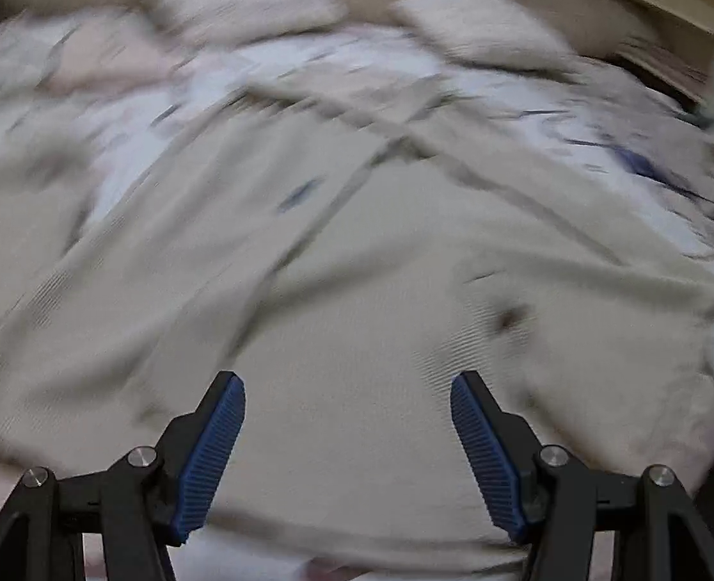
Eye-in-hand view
Quick one: the spot at (349, 275) nearer the lens than the spot at pixel (236, 23)?
Answer: yes
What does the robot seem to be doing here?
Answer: It seems to be handling or folding a large piece of beige fabric laid out on a bed.
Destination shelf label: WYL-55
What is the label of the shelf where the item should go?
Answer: WYL-55
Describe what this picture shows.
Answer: A blurry view past two black gripper fingers with blue ribbed pads shows a large beige cloth spread over patterned bedding, with pillows at the far end.
I need the actual distance from the spot at (349, 275) to the spot at pixel (531, 194), not the on-screen one.
Answer: It's about 8.7 in.
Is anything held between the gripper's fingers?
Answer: No, the fingers are open with nothing gripped between them.
